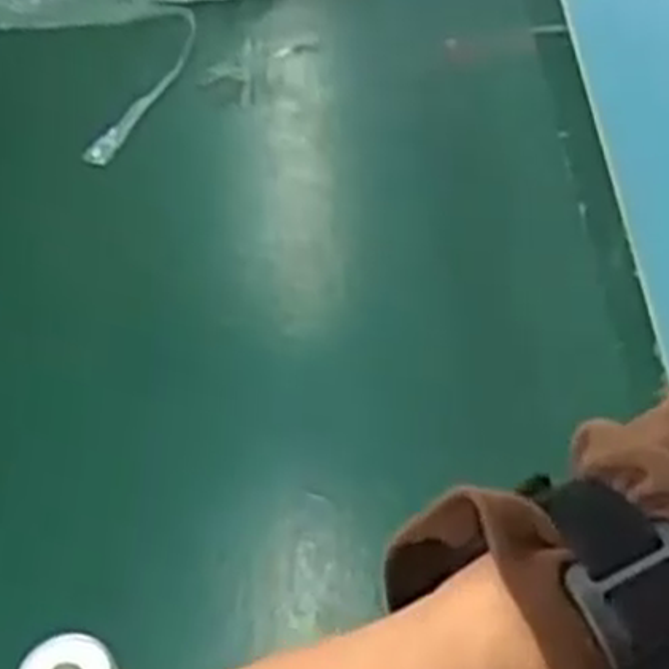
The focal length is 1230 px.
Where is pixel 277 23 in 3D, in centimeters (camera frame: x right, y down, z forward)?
(-3.0, -16.4, 64.2)

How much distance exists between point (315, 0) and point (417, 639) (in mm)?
431

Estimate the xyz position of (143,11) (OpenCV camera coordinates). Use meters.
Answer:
(-0.098, -0.166, 0.626)

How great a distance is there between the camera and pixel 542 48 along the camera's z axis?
615mm

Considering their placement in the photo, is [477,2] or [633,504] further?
[477,2]

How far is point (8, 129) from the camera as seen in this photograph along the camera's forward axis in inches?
29.59

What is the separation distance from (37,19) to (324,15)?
0.152m

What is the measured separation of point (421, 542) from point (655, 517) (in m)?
0.060

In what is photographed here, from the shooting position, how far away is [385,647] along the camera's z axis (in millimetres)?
301

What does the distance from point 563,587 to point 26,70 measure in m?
0.510

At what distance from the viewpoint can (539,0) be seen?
63.4 cm

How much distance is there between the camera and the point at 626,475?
1.046 feet

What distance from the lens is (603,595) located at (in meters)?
0.306

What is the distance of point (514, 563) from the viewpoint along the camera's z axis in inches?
12.06

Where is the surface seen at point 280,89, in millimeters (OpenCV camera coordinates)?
(-27, -122, 607)

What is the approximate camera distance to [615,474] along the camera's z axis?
322 mm

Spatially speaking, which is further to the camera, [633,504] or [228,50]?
[228,50]

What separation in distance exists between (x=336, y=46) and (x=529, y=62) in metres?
0.101

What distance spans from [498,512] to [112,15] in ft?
1.370

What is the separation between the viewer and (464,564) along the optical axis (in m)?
0.326
